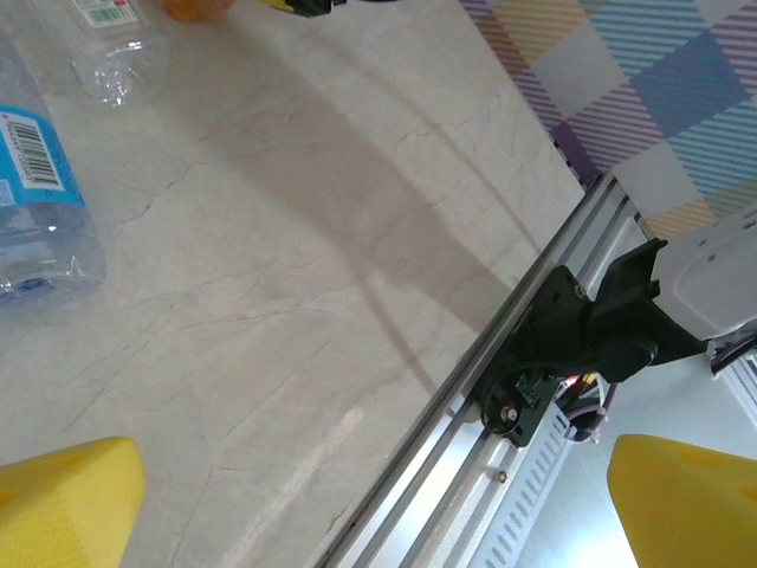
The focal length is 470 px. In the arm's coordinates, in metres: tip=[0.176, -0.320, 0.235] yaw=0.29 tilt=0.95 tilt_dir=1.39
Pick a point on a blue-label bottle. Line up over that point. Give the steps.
Blue-label bottle: pixel (36, 202)
Where the gripper would land: (171, 459)
Offset right in the picture: about -0.084 m
Offset up in the picture: about 0.107 m
Picture right, in the arm's axes = (cos(yaw), sin(yaw)) = (cos(0.29), sin(0.29)) = (0.958, 0.286)
Picture up, in the arm's axes = (-sin(yaw), cos(yaw)) = (-0.286, 0.958)
Move = offset right * picture right + offset up * picture up = -0.084 * (0.958, 0.286) + 0.107 * (-0.286, 0.958) = (-0.111, 0.078) m
Goal = tip + move = (0.176, -0.320) + (-0.111, 0.078) = (0.065, -0.242) m
Distance to move = sqrt((-0.111)^2 + 0.078^2) = 0.136 m
Lined up already (within 0.02 m)? 0.136 >= 0.02, so no
